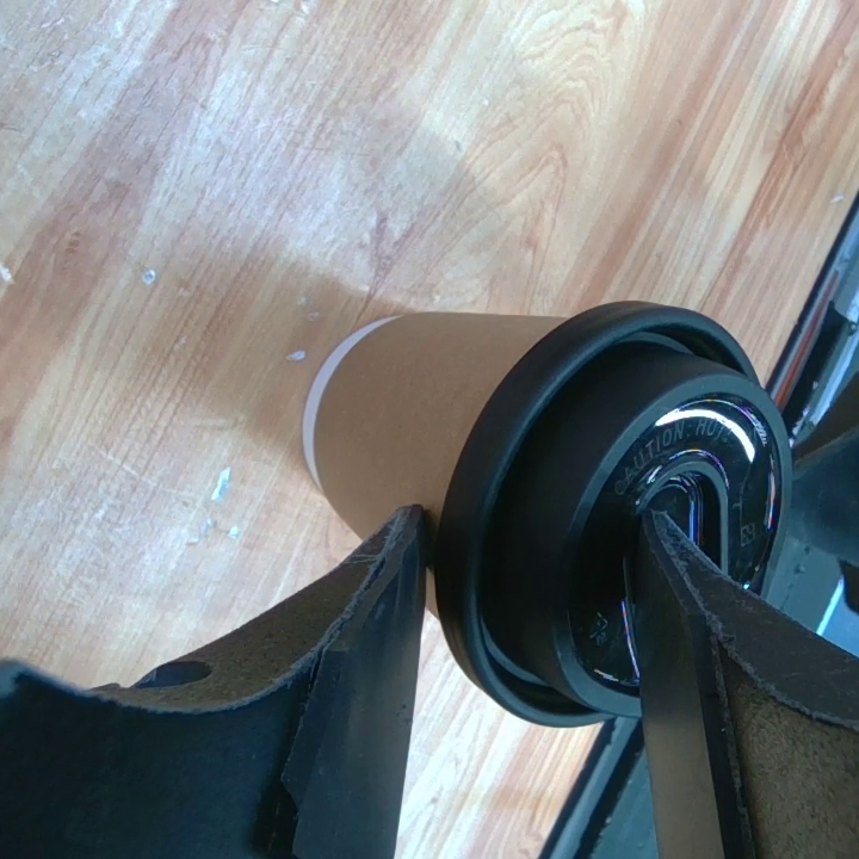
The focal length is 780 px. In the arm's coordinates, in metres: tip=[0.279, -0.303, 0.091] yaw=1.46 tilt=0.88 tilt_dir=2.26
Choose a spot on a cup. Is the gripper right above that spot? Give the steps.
Cup: pixel (421, 402)
Spot straight below the gripper: (529, 535)
Offset right in the picture ≈ -0.008 m
Offset up in the picture ≈ 0.022 m
Picture right, in the arm's axes = (cos(yaw), sin(yaw)) = (cos(1.46), sin(1.46)) = (0.111, 0.994)
Picture up, in the arm's axes = (-sin(yaw), cos(yaw)) = (-0.994, 0.111)
Move = offset right × picture right + offset up × picture up = -0.008 × (0.111, 0.994) + 0.022 × (-0.994, 0.111) = (-0.023, -0.006) m
Goal = tip + move = (0.279, -0.303) + (-0.023, -0.006) = (0.256, -0.309) m
Distance to move = √((-0.023)² + (-0.006)²) = 0.024 m
Lined up (within 0.02 m)? 0.024 ≥ 0.02, so no
